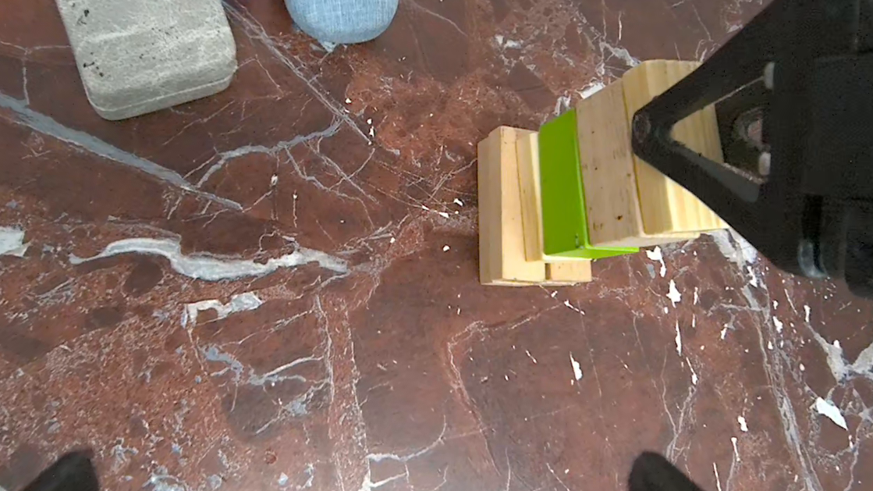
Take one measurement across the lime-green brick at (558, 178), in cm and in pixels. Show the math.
Actual span ≈ 6.3 cm
Edges: (538, 133), (594, 258)
Span in pixels = √((594 - 538)² + (258 - 133)²) = 137 px
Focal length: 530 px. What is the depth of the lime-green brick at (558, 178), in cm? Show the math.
Depth = focal length × actual span / span in pixels = 530 × 6.3 / 137 = 24.4 cm
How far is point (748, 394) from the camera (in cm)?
32.3
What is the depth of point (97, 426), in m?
0.226
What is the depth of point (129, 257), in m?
0.243
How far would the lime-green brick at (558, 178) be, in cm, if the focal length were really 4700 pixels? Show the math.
Depth = focal length × actual span / span in pixels = 4700 × 6.3 / 137 = 216.1 cm
